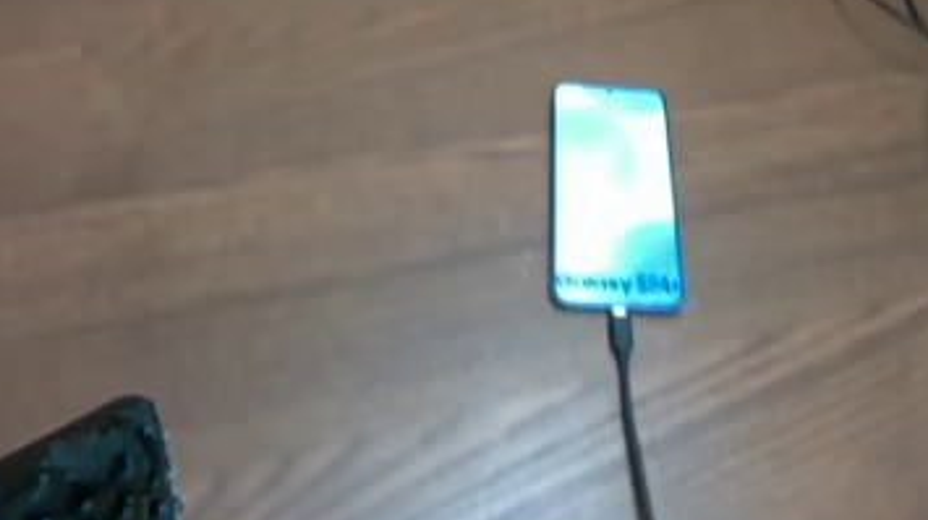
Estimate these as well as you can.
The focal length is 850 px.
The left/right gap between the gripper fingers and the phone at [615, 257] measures 1.8 centimetres to the right.
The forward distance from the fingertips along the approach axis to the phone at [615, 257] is 33.9 centimetres.
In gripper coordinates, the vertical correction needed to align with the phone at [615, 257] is 20.1 centimetres down.
